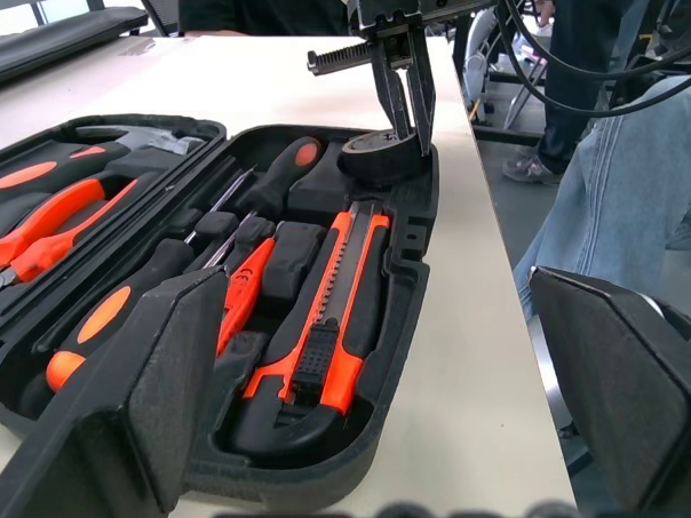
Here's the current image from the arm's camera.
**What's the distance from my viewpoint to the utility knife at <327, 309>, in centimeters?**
18.5

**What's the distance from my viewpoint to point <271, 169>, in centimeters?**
27.1

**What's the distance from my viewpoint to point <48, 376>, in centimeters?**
16.0

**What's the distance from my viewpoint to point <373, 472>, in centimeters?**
14.6

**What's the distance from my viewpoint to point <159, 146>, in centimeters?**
31.5

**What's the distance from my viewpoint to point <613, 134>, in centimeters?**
68.7

